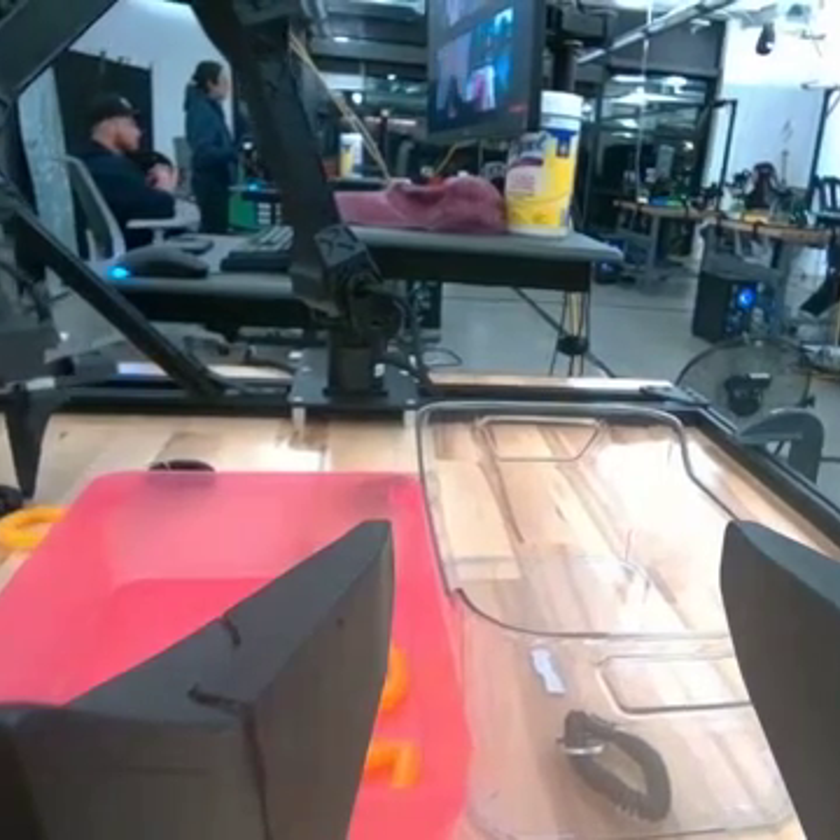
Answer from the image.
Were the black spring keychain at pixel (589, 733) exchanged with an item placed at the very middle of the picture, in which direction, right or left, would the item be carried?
right
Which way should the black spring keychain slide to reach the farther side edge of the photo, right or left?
left
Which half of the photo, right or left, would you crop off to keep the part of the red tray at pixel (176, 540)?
right
